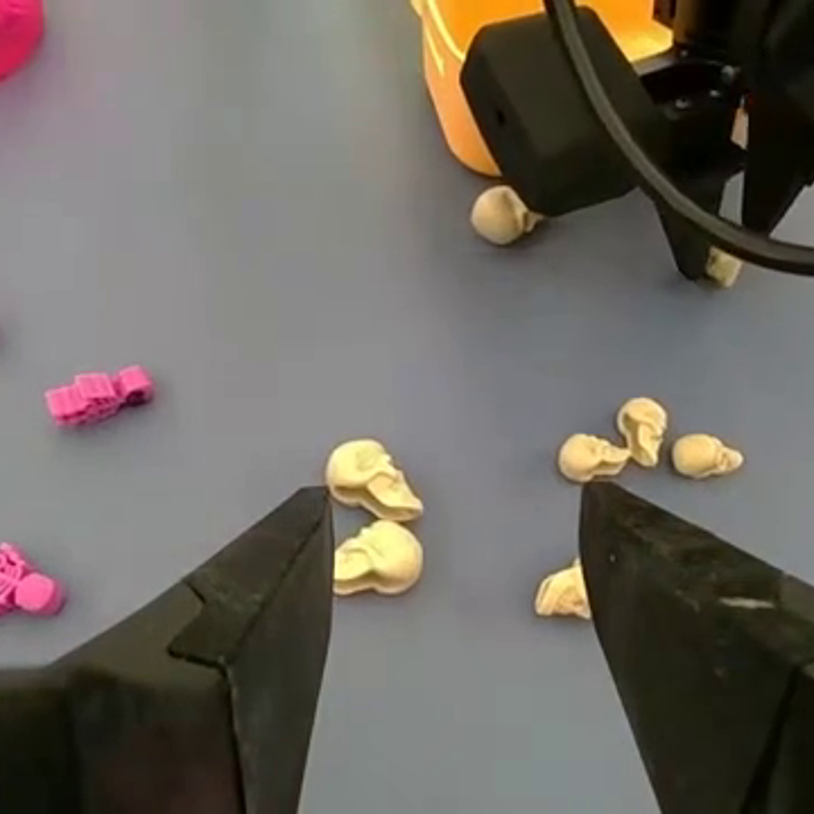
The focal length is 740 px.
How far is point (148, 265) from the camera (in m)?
0.294
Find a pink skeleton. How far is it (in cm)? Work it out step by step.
Location: (28, 591)
Opposite edges: (9, 543), (9, 611)
Size in pixels = 611 - 543 = 68 px
Actual size ≈ 2.0 cm
Distance = focal length × actual size / size in pixels = 740 × 2.0 / 68 = 21.8 cm
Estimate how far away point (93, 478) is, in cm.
24.9
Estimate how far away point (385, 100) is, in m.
0.347
